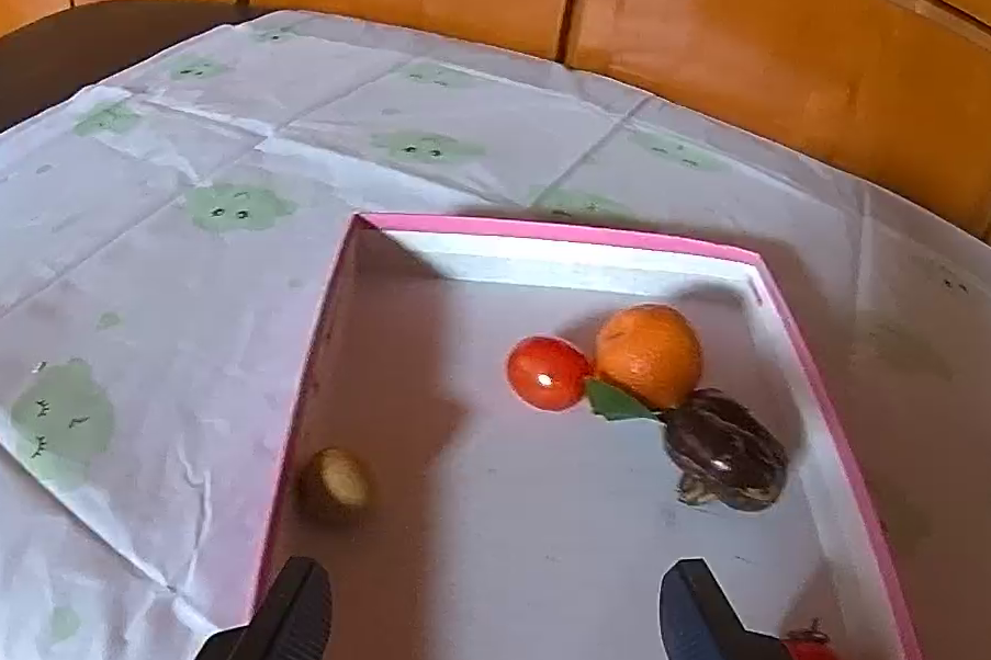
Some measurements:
Let me know the depth of the red tomato @ (543, 371). Use cm.

23.6 cm.

Does the width of the orange fruit @ (648, 351) exceed 7 cm?

No.

Measure the width of the red tomato @ (543, 371) from the image. Use cm.

2.8 cm.

Give the depth of the orange fruit @ (648, 351) relative to the camera. Use cm.

23.0 cm.

